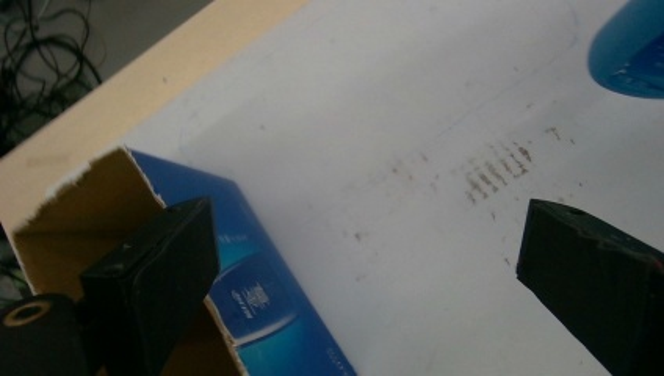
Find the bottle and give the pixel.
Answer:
(631, 54)

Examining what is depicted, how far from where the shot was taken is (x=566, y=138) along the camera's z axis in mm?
323

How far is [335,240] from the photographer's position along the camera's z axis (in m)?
0.35

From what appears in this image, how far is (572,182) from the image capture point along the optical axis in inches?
12.55

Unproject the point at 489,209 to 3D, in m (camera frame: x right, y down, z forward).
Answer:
(0.152, 0.020, 0.329)

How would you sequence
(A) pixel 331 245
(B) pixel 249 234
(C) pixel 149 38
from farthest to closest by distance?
(C) pixel 149 38
(A) pixel 331 245
(B) pixel 249 234

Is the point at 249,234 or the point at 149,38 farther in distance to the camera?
the point at 149,38

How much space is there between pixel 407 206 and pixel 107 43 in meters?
1.30

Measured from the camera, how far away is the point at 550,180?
1.056ft

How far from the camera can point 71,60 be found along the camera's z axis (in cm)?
116.6

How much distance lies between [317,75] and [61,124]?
34.3 cm

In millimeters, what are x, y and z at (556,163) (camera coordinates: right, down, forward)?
(214, -24, 322)

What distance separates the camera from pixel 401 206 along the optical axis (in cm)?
34.2

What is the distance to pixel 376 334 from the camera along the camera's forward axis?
1.104 ft

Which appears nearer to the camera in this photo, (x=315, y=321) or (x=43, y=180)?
(x=315, y=321)

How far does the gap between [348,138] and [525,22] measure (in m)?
0.21

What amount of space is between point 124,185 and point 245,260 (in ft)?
0.35

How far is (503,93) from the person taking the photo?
13.19 inches
